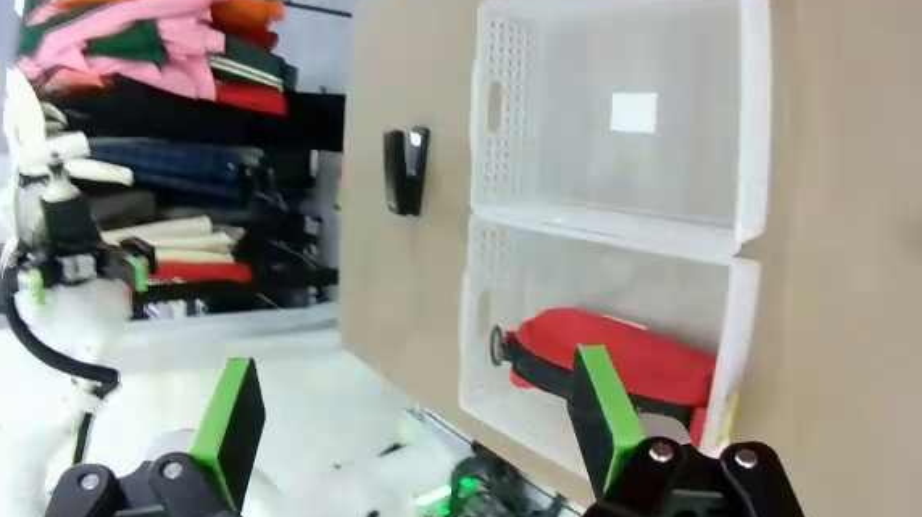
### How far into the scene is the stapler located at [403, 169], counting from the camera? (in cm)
about 76.3 cm

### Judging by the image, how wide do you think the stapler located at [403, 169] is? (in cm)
about 5.4 cm

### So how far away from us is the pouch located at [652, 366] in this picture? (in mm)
about 410 mm

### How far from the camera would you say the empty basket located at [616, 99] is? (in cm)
about 51.6 cm

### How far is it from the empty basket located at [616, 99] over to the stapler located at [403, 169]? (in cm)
about 32.2 cm

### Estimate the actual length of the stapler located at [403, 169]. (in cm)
about 12.0 cm

